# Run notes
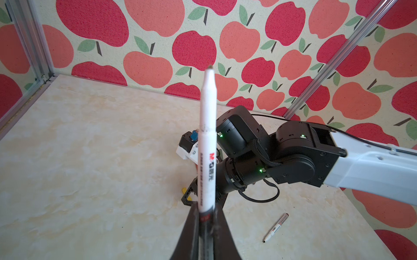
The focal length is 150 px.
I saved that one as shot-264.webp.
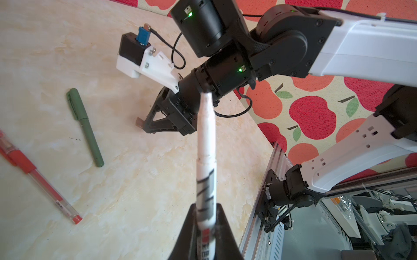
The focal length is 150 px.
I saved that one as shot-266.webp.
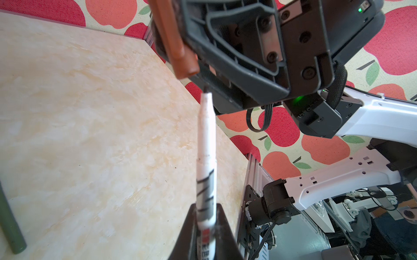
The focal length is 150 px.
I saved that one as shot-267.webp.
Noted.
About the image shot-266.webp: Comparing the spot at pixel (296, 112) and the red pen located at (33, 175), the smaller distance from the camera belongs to the red pen located at (33, 175).
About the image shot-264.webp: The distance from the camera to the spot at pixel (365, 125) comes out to 0.641 m.
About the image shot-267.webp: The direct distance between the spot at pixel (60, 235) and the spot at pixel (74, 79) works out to 0.294 m.
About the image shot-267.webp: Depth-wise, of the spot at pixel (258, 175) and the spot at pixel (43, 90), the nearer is the spot at pixel (43, 90).
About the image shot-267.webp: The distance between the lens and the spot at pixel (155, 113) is 0.443 m.
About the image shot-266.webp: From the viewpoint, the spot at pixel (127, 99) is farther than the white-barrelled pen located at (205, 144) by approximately 0.252 m.
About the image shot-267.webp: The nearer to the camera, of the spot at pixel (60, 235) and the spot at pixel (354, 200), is the spot at pixel (60, 235).
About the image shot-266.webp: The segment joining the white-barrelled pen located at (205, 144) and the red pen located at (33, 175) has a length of 0.252 m.
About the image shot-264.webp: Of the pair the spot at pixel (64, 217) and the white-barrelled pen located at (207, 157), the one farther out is the spot at pixel (64, 217).
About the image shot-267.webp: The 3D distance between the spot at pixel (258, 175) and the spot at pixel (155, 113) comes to 0.497 m.
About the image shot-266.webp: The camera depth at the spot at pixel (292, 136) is 0.679 m.
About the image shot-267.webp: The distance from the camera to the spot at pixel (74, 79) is 0.330 m.
